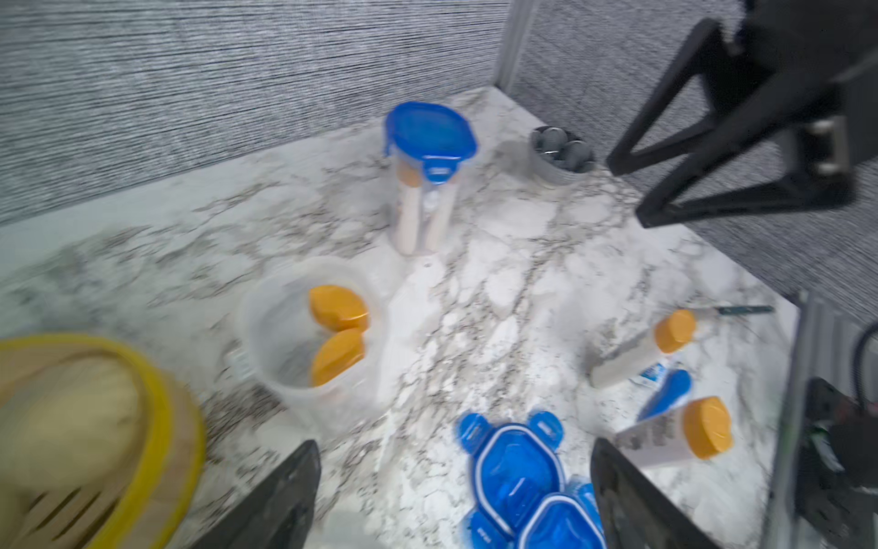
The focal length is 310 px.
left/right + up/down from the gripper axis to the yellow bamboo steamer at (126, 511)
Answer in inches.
Left by 6.9 in / down by 3.7 in

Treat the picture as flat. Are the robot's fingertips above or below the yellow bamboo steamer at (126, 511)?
Above

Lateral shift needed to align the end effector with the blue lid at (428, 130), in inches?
Left by 0.7 in

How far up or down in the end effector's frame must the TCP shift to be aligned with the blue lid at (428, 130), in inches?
Up by 3.0 in

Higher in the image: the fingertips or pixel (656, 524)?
The fingertips

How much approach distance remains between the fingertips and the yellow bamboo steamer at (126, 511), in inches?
1.3 in

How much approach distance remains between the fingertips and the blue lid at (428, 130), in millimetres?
245 mm

